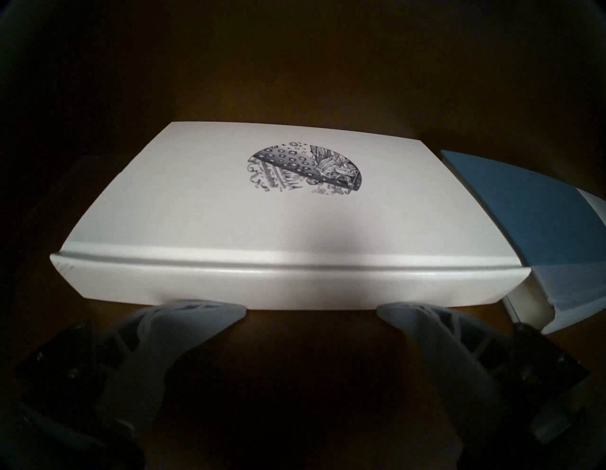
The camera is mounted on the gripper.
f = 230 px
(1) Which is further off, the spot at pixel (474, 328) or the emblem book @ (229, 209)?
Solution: the emblem book @ (229, 209)
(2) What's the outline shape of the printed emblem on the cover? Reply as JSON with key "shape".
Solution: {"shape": "oval"}
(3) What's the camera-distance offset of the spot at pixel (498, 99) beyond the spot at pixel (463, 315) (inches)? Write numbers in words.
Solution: four inches
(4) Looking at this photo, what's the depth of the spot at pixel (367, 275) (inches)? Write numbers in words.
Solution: four inches
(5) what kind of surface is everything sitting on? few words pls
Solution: Dark brown surface, dimly lit
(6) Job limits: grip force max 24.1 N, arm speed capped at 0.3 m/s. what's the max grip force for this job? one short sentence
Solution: The max grip force is 24.1 N.
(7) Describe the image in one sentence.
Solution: Two gripper fingers point at a white hardcover book with a printed emblem, with a blue and white book lying to its right on a dark surface.
